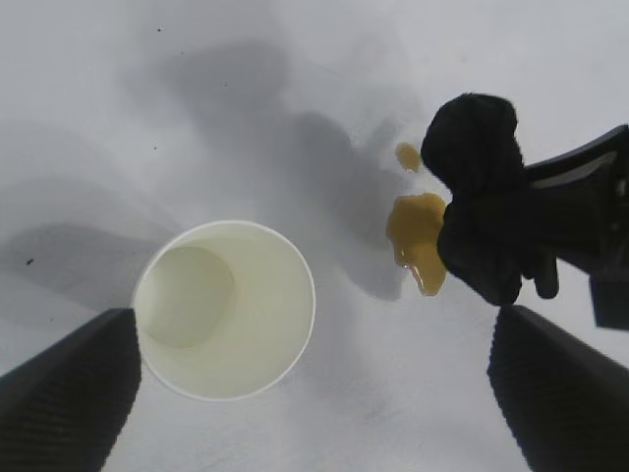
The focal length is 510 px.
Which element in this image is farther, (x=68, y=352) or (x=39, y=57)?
(x=39, y=57)

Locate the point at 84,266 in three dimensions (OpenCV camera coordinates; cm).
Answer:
(-11.2, 2.1, 24.2)

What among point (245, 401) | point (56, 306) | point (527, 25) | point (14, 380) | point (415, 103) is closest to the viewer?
point (14, 380)

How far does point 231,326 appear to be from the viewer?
10.36 inches

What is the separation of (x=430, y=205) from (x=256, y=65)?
147 millimetres

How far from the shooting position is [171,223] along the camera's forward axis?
0.26m

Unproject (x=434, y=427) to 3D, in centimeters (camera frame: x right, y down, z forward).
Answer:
(7.5, 13.4, 33.5)

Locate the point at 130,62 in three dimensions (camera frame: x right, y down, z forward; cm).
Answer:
(-9.7, -8.2, 26.0)

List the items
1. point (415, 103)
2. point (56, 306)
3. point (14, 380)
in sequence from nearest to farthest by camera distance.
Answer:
1. point (14, 380)
2. point (56, 306)
3. point (415, 103)

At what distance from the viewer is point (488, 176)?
234 mm

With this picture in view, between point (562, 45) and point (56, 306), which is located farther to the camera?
point (562, 45)

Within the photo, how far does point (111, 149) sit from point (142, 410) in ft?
0.42

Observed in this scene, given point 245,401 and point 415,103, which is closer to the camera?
point 245,401

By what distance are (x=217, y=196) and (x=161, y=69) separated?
0.07 meters

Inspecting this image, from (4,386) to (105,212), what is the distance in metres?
0.18

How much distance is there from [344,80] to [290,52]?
39mm

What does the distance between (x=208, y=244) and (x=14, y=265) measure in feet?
0.28

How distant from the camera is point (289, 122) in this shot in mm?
301

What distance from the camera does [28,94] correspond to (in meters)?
0.24

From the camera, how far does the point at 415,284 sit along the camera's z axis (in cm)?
33.6

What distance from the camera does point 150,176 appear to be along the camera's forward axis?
10.25 inches

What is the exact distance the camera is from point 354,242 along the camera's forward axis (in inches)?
12.44

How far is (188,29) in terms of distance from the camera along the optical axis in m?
0.28
